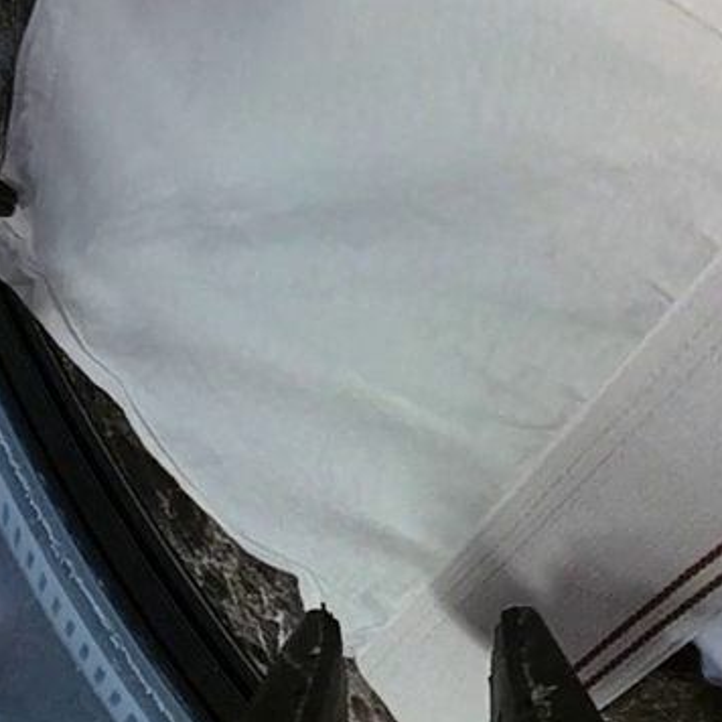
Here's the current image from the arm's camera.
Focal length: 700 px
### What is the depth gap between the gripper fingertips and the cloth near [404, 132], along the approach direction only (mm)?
41 mm

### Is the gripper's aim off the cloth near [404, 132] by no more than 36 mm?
No

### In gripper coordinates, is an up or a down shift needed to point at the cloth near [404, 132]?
Up

